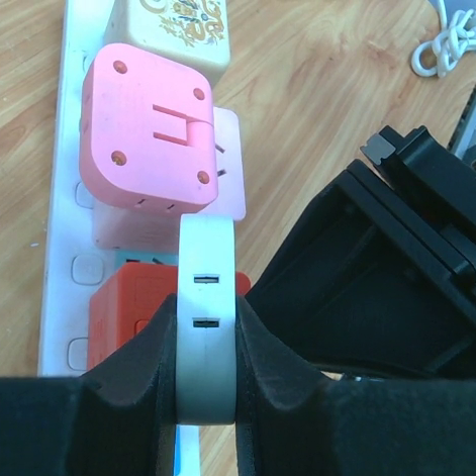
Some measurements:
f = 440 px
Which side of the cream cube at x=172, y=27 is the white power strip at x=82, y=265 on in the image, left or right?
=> left
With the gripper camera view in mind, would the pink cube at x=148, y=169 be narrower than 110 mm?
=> yes
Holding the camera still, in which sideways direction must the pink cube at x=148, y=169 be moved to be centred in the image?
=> right
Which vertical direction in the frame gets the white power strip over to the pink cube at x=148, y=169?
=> up
